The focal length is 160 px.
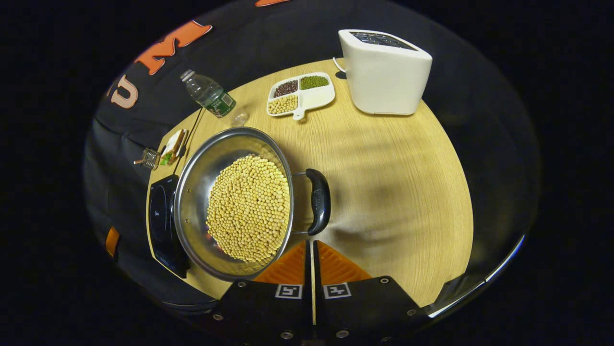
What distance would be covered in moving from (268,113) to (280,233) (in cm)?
27.6

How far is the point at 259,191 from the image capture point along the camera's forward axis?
0.258 m

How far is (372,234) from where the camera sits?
18.3 cm

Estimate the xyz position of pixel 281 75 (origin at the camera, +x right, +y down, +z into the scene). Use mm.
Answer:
(-86, -373, 395)

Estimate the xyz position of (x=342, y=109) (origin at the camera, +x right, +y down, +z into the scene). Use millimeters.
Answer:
(68, -150, 270)

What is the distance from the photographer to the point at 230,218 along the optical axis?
0.255 meters

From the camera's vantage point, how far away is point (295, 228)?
221 millimetres

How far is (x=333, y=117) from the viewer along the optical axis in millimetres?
270

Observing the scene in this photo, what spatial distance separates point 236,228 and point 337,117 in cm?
29.8

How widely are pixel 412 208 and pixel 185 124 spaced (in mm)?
872

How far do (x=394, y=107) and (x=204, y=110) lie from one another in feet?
2.239

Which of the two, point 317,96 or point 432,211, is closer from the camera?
point 432,211

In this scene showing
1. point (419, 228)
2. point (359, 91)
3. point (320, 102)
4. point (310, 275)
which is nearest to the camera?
point (310, 275)

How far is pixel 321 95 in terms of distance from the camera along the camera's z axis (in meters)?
0.282

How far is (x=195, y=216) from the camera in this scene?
10.23 inches

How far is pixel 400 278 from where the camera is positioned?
142 millimetres

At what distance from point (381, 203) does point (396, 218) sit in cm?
3.3

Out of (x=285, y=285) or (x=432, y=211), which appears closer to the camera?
(x=285, y=285)

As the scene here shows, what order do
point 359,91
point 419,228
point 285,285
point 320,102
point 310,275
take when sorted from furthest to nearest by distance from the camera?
point 320,102 → point 359,91 → point 419,228 → point 310,275 → point 285,285

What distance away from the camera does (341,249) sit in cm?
18.8

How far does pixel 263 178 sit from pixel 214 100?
221mm

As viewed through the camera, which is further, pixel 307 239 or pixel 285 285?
pixel 307 239

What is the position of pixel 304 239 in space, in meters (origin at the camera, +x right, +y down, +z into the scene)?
(-0.005, 0.106, 0.212)
